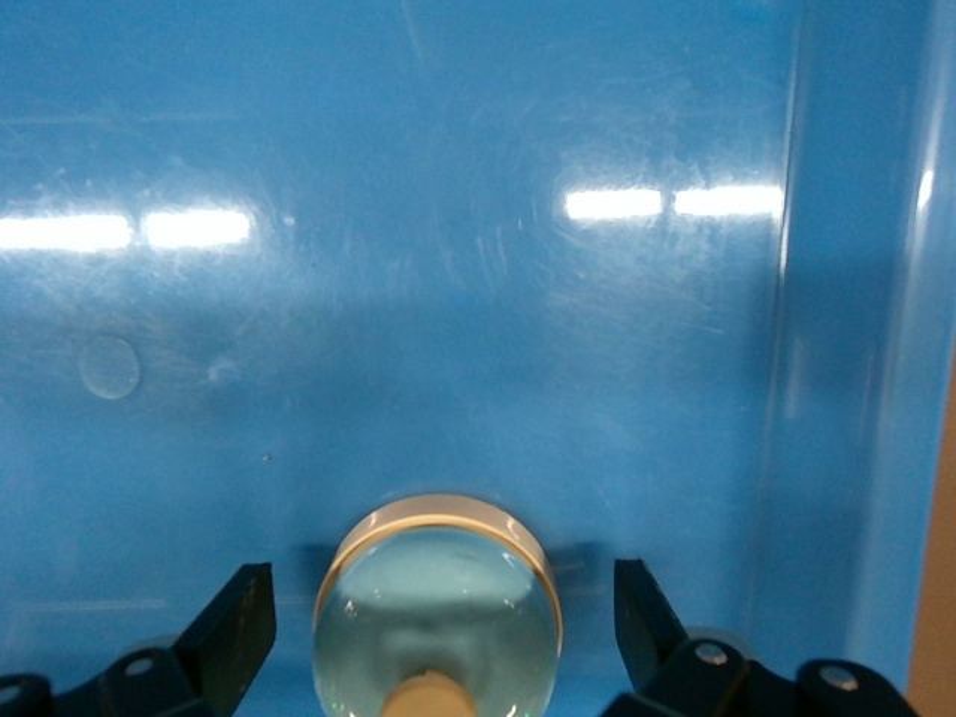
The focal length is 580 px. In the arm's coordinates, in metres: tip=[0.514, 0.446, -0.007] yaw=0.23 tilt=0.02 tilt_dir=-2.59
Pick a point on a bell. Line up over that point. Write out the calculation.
Bell: pixel (438, 598)
Going straight down, the gripper lands at: (443, 571)
Offset right in the picture ≈ 0.002 m
Offset up in the picture ≈ 0.011 m (measured in the arm's xy plane; from this camera angle, the point appears below the landing spot)
Picture right, in the arm's axes = (cos(yaw), sin(yaw)) = (cos(0.23), sin(0.23)) = (0.974, 0.228)
Picture up, in the arm's axes = (-sin(yaw), cos(yaw)) = (-0.228, 0.974)
Move = offset right · picture right + offset up · picture up = 0.002 · (0.974, 0.228) + 0.011 · (-0.228, 0.974) = (-0.001, 0.011) m
Target = tip + move = (0.514, 0.446) + (-0.001, 0.011) = (0.513, 0.457) m
Length of the move = √((-0.001)² + 0.011²) = 0.011 m
Lined up before the move (within 0.02 m)? 0.011 < 0.02, so yes
